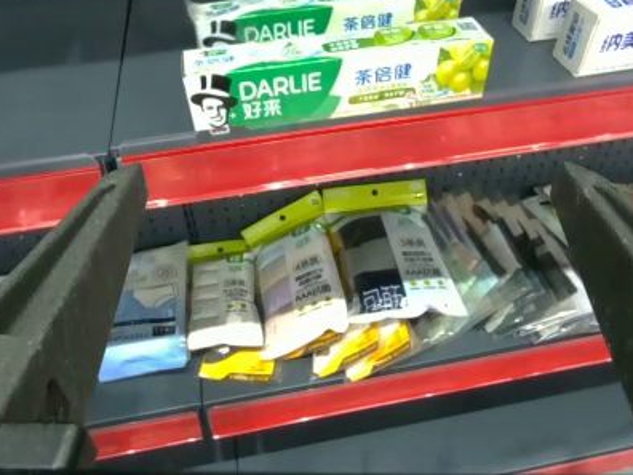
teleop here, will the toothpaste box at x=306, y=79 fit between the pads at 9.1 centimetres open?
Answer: yep
